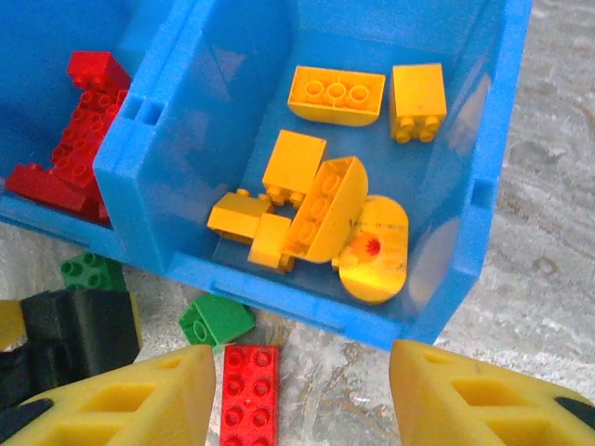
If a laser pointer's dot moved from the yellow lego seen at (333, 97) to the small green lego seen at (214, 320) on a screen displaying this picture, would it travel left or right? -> left
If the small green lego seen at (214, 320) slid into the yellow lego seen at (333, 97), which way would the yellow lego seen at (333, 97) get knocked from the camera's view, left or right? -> right
